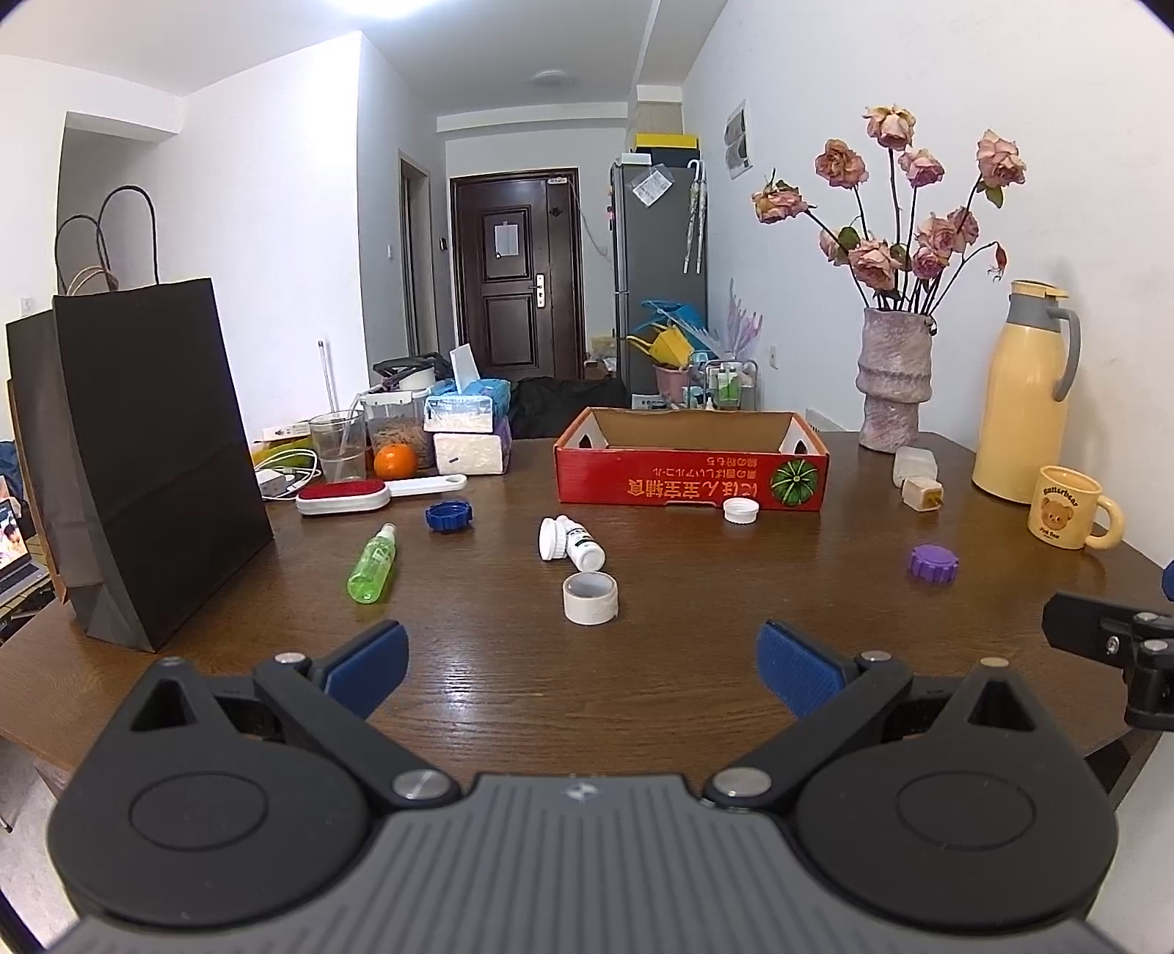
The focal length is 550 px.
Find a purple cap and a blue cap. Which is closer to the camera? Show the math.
Purple cap: pixel (934, 563), depth ~ 45.8 cm
Blue cap: pixel (447, 515), depth ~ 64.0 cm
Comparison: 45.8 < 64.0
Closer: purple cap
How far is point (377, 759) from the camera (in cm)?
6.3
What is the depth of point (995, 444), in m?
0.629
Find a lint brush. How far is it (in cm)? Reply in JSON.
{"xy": [344, 500], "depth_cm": 66.5}
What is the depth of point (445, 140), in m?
4.241
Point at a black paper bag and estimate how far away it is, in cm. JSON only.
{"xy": [139, 456], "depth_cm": 38.4}
